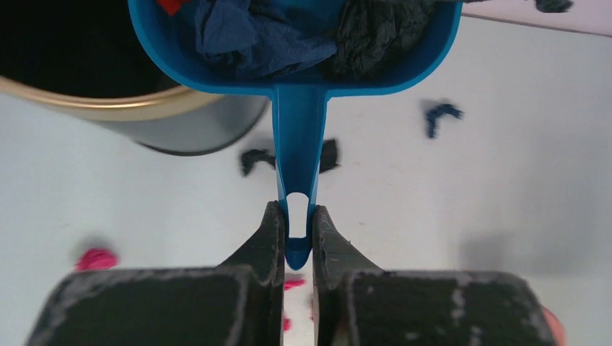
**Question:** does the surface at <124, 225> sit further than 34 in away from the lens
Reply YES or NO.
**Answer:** NO.

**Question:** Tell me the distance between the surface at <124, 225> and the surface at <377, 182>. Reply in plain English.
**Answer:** It comes to 13.8 in.

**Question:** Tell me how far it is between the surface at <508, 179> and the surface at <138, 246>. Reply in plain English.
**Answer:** Best guess: 22.7 in.

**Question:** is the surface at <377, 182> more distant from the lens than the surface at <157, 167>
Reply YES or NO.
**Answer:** YES.

